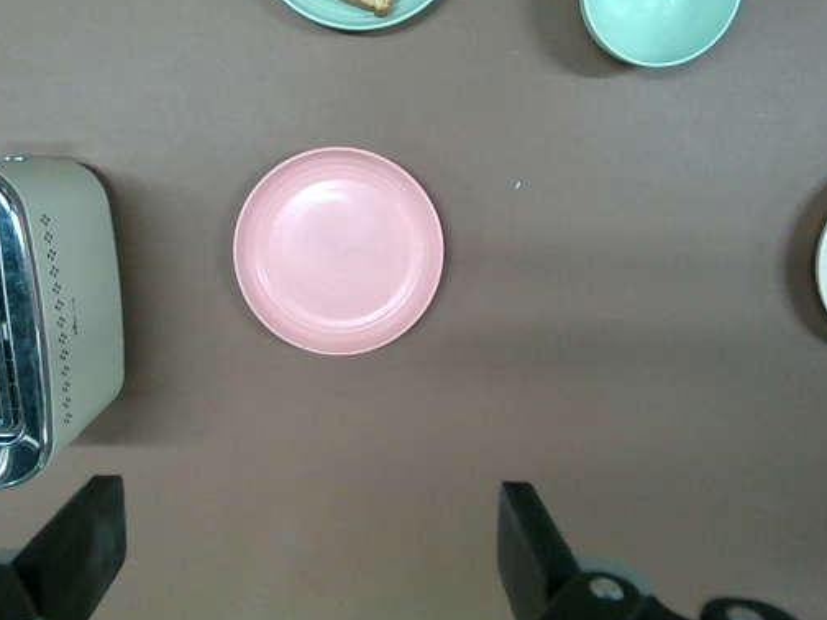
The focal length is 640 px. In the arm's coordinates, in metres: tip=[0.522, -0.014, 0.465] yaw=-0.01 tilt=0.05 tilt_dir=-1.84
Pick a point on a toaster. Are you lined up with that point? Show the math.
Toaster: pixel (4, 240)
Going straight down, the gripper lands at: (349, 275)
Offset right in the picture ≈ -0.239 m
Offset up in the picture ≈ 0.053 m
Picture right, in the arm's axes = (cos(yaw), sin(yaw)) = (cos(-0.01), sin(-0.01)) = (1.000, -0.010)
Picture up, in the arm's axes = (-sin(yaw), cos(yaw)) = (0.010, 1.000)
Move = offset right · picture right + offset up · picture up = -0.239 · (1.000, -0.010) + 0.053 · (0.010, 1.000) = (-0.238, 0.055) m
New position = tip + move = (0.522, -0.014) + (-0.238, 0.055) = (0.284, 0.041) m
Length of the move = √((-0.238)² + 0.055²) = 0.244 m
Lined up (within 0.02 m)? 0.244 ≥ 0.02, so no
